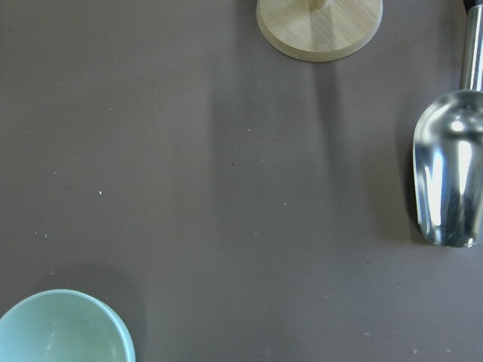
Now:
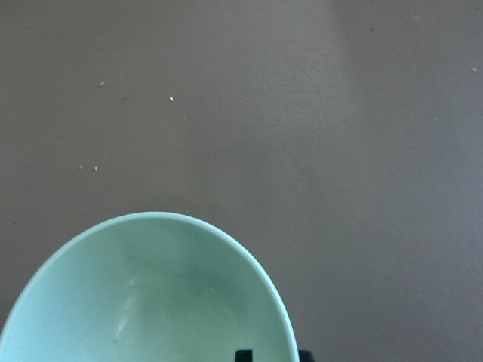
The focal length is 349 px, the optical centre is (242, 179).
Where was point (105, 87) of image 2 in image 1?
[57, 176]
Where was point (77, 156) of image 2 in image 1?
[34, 225]
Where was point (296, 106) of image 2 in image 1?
[177, 212]
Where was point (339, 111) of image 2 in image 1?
[201, 219]
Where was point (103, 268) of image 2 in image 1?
[41, 312]
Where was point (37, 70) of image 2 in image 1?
[11, 153]
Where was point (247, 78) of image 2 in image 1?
[150, 186]
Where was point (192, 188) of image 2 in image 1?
[105, 259]
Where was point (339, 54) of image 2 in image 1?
[209, 179]
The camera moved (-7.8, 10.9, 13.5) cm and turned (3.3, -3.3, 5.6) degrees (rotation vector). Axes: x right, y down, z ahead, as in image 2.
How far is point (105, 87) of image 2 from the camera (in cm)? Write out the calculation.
In image 1: (57, 176)
Lens distortion: small
Without the rotation = (57, 176) rotated by (-3.3, 3.3, -5.6) degrees = (83, 213)
Shift in y = 213 − 87 = 126 px
Pixels from centre = 213 − 179 = 34 px
Depth = (focal length × move down − pixels from centre × move ahead) / shift = (349 × 10.9 − 34 × 13.5) / 126 = (3804.1 − 459) / 126 = 3345.1 / 126 = 26.5 cm
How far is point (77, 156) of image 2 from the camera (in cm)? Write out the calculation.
In image 1: (34, 225)
Lens distortion: small
Without the rotation = (34, 225) rotated by (-3.3, 3.3, -5.6) degrees = (65, 263)
Shift in y = 263 − 156 = 107 px
Pixels from centre = 263 − 179 = 84 px
Depth = (focal length × move down − pixels from centre × move ahead) / shift = (349 × 10.9 − 84 × 13.5) / 107 = (3804.1 − 1134) / 107 = 2670.1 / 107 = 25.0 cm
